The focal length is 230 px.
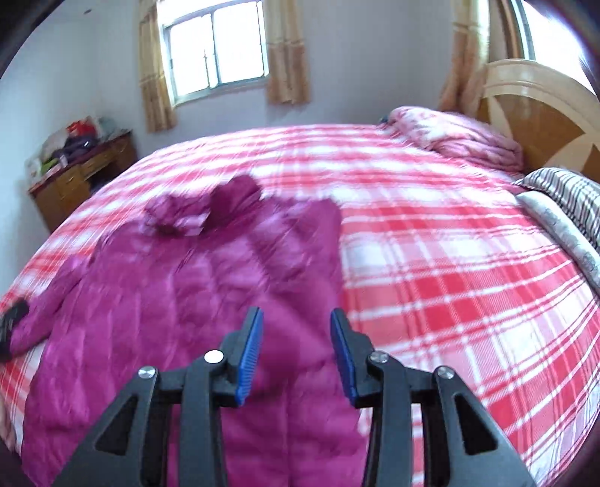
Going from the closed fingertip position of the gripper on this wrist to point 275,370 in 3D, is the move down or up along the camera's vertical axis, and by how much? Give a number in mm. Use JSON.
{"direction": "down", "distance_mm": 48}

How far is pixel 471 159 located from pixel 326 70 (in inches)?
60.99

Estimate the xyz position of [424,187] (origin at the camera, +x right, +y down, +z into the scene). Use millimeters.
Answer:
(286, -145, 422)

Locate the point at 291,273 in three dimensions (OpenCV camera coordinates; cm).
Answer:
(0.0, 1.9, 22.3)

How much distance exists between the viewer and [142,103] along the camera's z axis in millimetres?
1596

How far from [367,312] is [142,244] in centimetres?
32.8

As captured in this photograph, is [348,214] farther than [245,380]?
Yes

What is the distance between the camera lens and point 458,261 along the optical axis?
25.1 cm

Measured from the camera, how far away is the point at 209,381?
6.4 centimetres

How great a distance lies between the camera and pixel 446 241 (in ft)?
0.934

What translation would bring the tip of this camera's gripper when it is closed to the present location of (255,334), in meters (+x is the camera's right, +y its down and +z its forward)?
(-0.018, 0.000, -0.030)

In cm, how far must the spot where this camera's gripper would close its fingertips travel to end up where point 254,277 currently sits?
10.7

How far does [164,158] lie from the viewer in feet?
2.947

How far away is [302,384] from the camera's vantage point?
0.469 ft

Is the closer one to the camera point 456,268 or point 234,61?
point 456,268

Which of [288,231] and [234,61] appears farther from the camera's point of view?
[234,61]

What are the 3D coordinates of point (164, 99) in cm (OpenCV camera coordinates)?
(-122.0, -148.2, 155.9)

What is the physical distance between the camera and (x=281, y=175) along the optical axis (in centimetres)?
50.1

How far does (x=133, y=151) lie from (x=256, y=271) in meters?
2.602

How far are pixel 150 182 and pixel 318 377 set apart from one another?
0.759 meters

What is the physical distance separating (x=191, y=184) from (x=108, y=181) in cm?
196.8

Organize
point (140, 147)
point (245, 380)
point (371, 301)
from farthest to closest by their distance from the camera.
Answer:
1. point (140, 147)
2. point (371, 301)
3. point (245, 380)

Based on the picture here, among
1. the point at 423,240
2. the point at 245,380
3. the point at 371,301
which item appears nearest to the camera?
the point at 245,380

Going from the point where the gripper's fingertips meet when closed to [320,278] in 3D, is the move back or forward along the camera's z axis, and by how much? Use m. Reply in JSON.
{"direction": "forward", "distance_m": 0.083}

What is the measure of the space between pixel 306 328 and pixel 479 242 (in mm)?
311

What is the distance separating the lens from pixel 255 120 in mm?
1814

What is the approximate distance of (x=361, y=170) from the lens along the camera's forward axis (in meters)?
0.505
